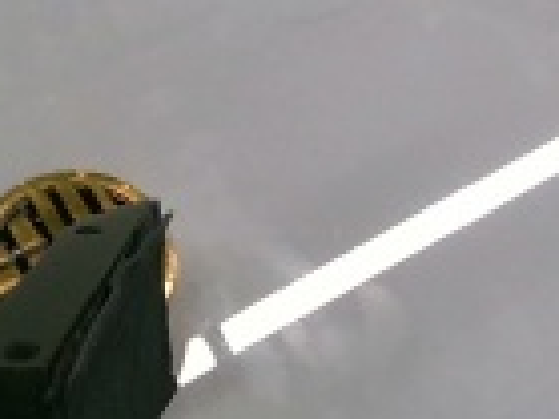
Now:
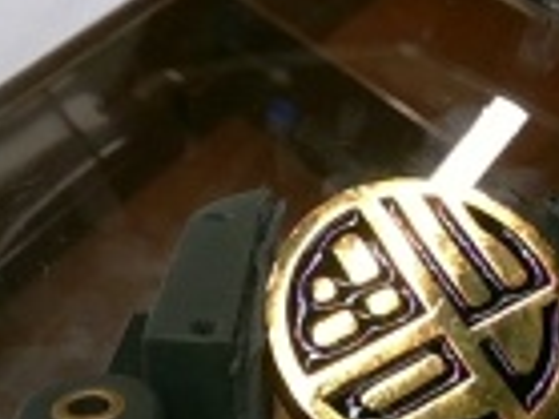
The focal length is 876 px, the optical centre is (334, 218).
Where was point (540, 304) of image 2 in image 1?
moved
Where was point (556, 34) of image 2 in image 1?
out of view
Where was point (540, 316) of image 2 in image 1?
moved
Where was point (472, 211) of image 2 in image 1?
moved
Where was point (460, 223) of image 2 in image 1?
moved
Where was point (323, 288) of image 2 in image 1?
moved
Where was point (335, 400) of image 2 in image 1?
moved
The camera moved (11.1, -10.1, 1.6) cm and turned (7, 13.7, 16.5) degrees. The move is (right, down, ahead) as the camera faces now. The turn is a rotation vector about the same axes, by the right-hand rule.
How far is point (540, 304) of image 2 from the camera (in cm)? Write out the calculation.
Same point in image 1: it moved, so can't triangulate
Depth by eye ~ 9.1 cm
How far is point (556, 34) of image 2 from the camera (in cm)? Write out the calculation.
Same point in image 1: out of view, so can't triangulate
Depth by eye ~ 33.3 cm
